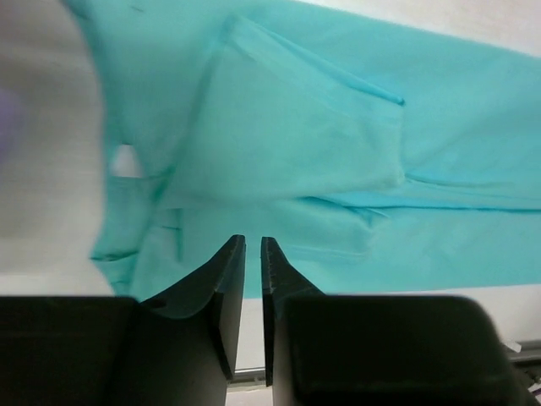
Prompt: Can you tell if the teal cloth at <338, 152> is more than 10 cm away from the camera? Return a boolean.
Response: true

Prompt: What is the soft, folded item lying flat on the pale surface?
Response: It is a piece of cloth or a garment.

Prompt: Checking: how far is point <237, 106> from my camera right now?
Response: approximately 20.8 cm

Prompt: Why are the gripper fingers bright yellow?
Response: They are black, not yellow.

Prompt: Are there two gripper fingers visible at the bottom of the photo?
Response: Yes, two are visible.

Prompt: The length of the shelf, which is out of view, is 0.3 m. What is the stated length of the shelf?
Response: The stated length of the shelf is 0.3 m.

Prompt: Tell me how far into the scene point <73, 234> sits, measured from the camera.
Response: approximately 23.0 cm

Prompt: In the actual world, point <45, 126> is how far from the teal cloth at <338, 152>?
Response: approximately 18.6 cm

